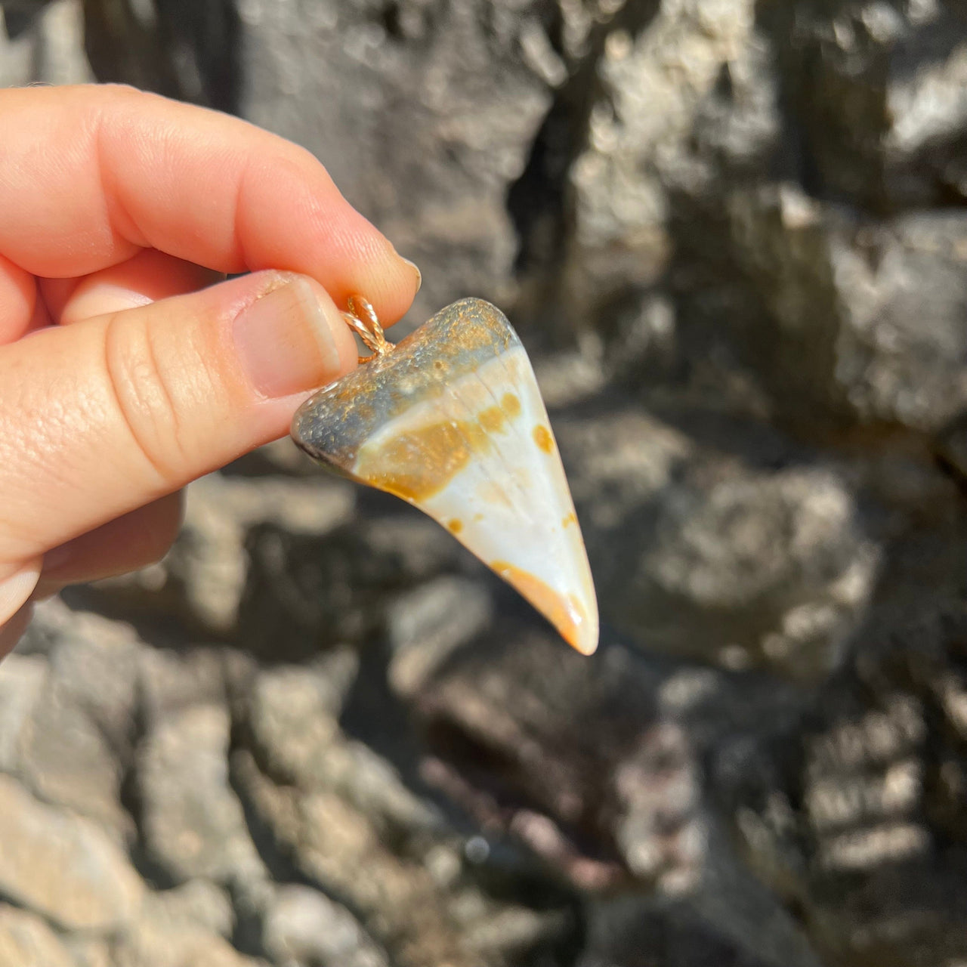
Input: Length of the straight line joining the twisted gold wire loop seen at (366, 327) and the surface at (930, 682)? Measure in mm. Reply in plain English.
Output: Close to 94mm.
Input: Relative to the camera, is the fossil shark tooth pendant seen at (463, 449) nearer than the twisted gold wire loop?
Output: yes
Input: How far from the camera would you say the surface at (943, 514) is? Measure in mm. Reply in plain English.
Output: About 173mm.
